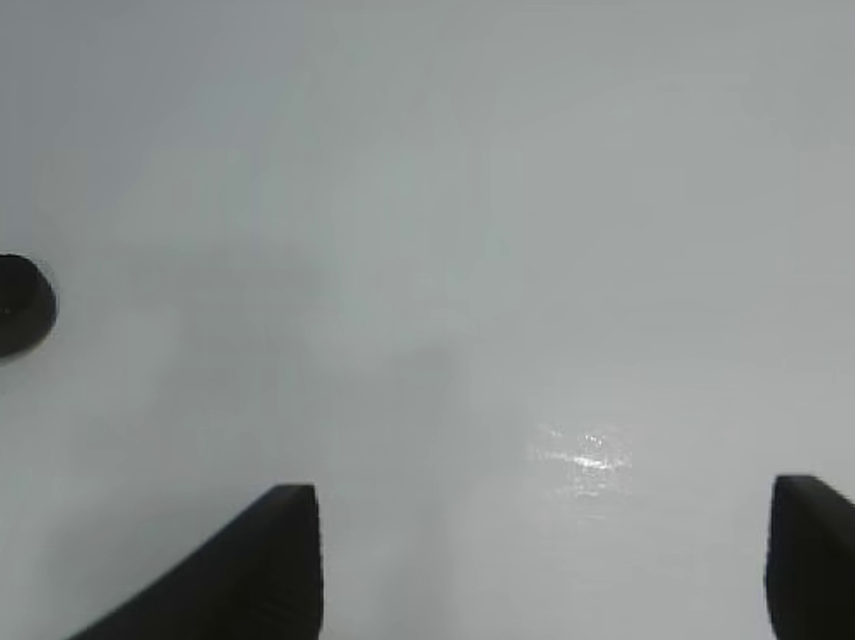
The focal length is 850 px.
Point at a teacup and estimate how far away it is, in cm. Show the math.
Pixel: (9, 305)
Edges: (17, 256), (17, 354)
Size in the image = 354 - 256 = 98 px
Real size ≈ 4.5 cm
Distance = focal length * real size / size in the image = 850 * 4.5 / 98 = 39.0 cm
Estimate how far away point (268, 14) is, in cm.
53.4
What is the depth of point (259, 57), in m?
0.51
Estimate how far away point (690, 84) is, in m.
0.52
